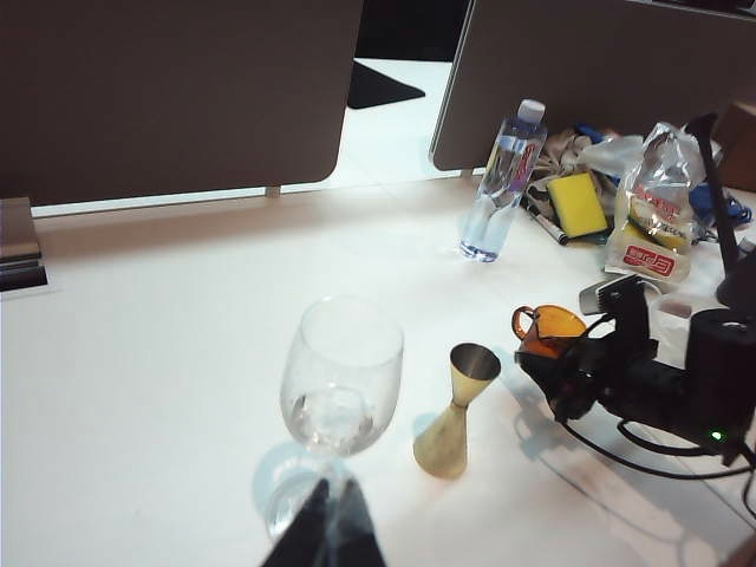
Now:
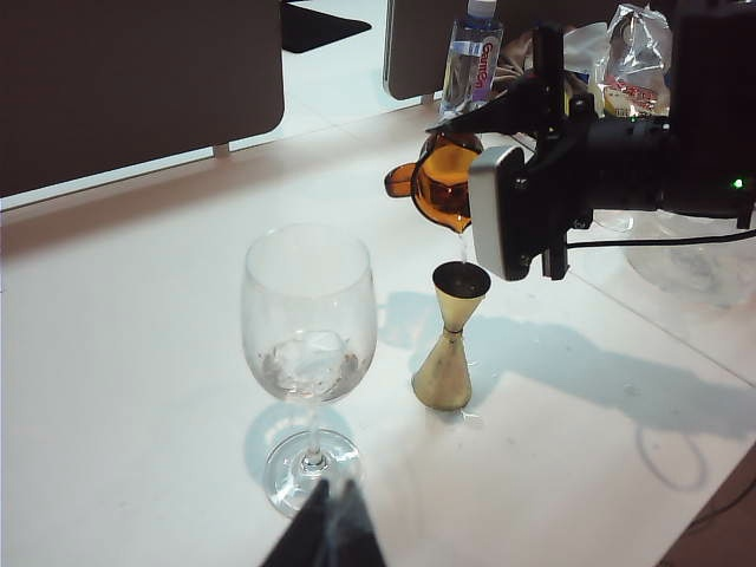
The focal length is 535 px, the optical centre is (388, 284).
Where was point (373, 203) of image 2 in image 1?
[403, 267]
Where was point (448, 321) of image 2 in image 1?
[456, 396]
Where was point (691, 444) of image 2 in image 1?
[663, 551]
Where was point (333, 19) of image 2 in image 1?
[393, 82]
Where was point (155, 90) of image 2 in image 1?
[227, 133]
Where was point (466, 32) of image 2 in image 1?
[513, 130]
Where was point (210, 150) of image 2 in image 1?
[263, 190]
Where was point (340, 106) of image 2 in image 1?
[386, 167]
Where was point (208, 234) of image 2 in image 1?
[249, 269]
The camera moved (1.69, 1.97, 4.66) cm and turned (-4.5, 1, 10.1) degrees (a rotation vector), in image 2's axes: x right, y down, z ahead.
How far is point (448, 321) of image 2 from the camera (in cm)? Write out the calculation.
Match in image 1: (456, 396)
Lens distortion: small
Corrected for the turn = (456, 396) rotated by (4.5, -1, -10.1) degrees = (460, 340)
Shift in y = 340 - 321 = 19 px
Pixels from centre = 340 - 284 = 56 px
Depth = (focal length * move down - pixels from centre * move ahead) / shift = (535 * 1.97 - 56 * 4.66) / 19 = (1053.95 - 260.96) / 19 = 792.99 / 19 = 41.7 cm
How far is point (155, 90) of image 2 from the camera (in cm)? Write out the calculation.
Match in image 1: (227, 133)
Lens distortion: small
Corrected for the turn = (227, 133) rotated by (4.5, -1, -10.1) degrees = (184, 118)
Shift in x = 184 - 155 = 29 px
Pixels from centre = 184 - 388 = -204 px
Depth = (focal length * move right - pixels from centre * move ahead) / shift = (535 * 1.69 - (-204) * 4.66) / 29 = (904.15 - (-950.64)) / 29 = 1854.79 / 29 = 64.0 cm
